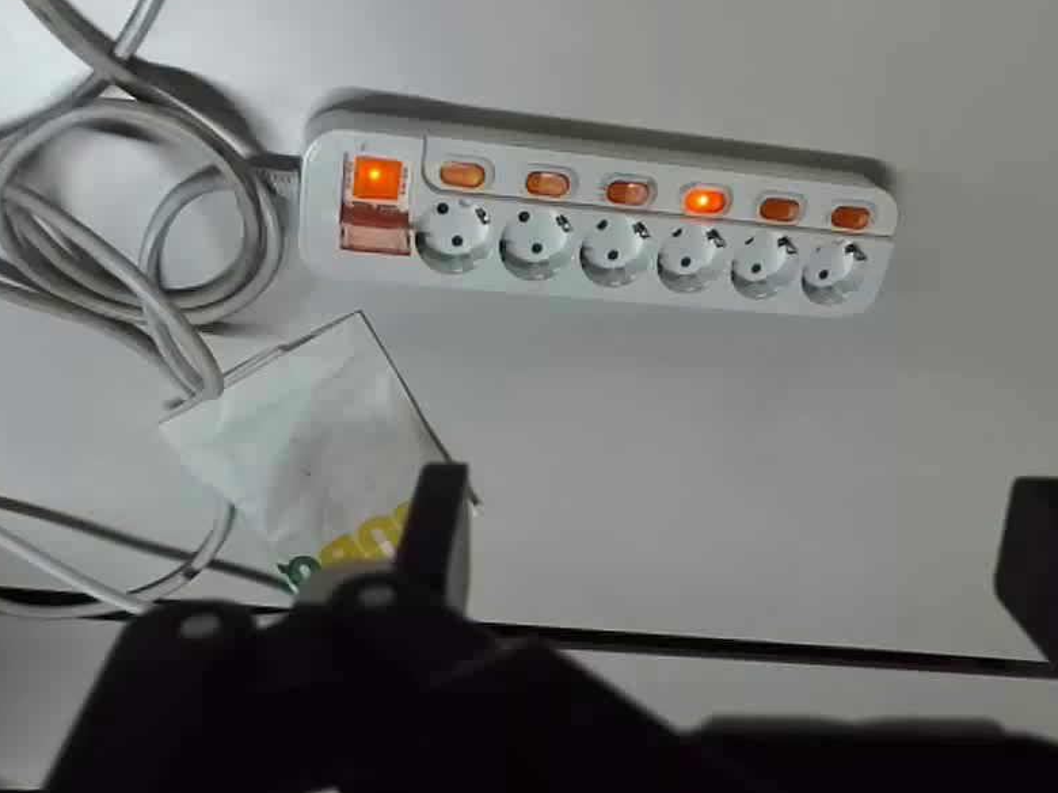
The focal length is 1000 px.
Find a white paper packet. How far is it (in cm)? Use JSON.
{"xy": [300, 443], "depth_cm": 56.2}
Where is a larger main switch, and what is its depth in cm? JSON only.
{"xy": [379, 179], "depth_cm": 47.3}
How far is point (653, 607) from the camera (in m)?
0.698
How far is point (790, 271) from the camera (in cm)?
54.6
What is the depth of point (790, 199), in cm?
52.1
